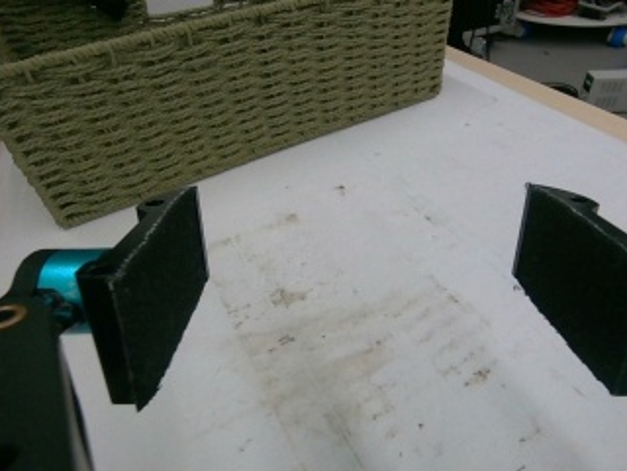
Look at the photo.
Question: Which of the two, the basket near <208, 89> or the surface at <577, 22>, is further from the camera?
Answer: The surface at <577, 22>

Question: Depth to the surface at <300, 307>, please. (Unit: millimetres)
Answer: 257 millimetres

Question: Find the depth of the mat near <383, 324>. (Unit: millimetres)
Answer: 243 millimetres

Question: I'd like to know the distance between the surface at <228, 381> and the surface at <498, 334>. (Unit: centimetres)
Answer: 14.9 centimetres

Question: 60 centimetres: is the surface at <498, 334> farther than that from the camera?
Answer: Nope

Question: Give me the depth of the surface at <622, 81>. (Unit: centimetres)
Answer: 164.0 centimetres

